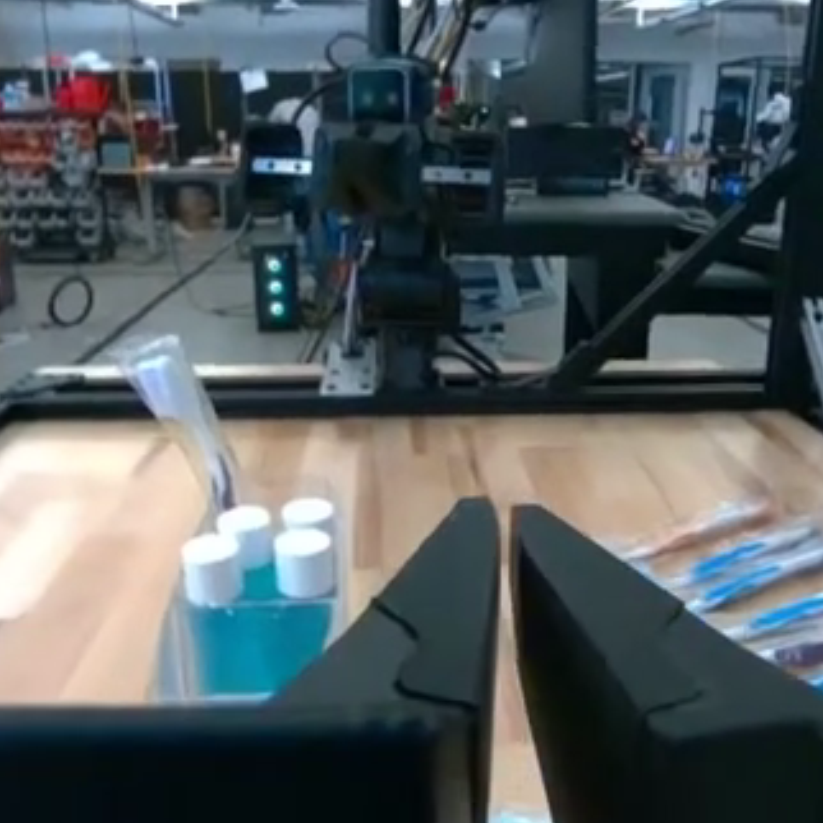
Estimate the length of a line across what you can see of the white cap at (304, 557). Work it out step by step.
True size ~ 2.7 cm
Edge pixels: (302, 529), (307, 595)
Apparent size = sqrt((307 - 302)**2 + (595 - 529)**2) = 66 px
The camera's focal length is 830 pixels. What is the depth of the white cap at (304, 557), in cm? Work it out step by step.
Distance = focal length * true size / apparent size = 830 * 2.7 / 66 = 34.0 cm
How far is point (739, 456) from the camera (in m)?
0.68
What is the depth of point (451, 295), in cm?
75.0
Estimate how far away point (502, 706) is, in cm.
38.8
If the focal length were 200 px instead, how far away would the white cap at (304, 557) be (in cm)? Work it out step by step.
Distance = focal length * true size / apparent size = 200 * 2.7 / 66 = 8.2 cm
